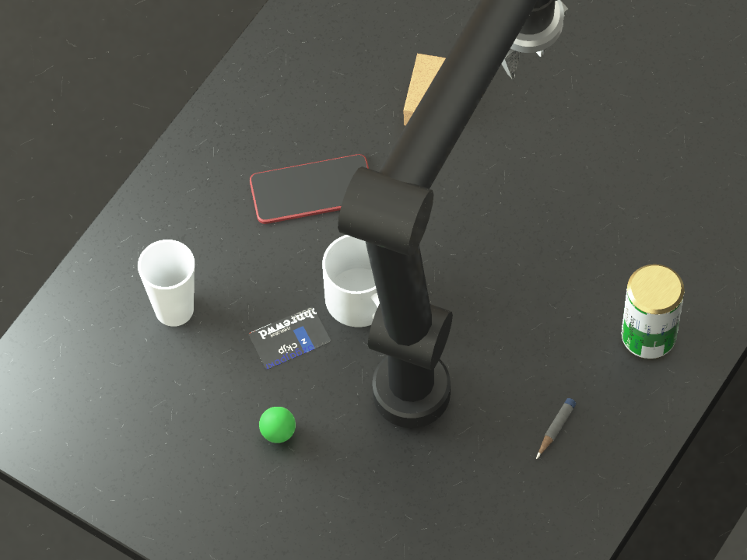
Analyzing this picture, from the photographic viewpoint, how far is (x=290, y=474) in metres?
3.147

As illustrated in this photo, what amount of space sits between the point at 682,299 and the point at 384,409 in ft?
1.219

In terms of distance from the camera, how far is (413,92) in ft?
11.000

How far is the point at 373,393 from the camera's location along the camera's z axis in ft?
10.409

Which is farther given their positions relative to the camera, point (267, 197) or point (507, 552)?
point (267, 197)

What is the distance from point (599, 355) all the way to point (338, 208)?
373 mm

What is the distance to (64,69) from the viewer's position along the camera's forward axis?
14.525 feet

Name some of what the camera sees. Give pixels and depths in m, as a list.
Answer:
- phone (303,188): 3.323 m
- cup (169,280): 3.238 m

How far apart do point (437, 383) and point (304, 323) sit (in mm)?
190

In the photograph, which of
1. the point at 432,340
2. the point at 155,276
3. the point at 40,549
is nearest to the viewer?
the point at 432,340

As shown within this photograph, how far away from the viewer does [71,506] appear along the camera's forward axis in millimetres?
3133

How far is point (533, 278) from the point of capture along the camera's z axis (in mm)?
3265

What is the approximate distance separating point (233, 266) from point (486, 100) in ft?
1.283

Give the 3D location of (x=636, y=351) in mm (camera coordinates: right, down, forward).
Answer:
(313, 86, 3199)

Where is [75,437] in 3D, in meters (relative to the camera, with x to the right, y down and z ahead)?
(-0.352, 0.186, 3.176)

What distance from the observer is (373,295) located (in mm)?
3175

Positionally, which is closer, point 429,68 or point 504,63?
point 504,63

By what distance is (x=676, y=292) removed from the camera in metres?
3.113
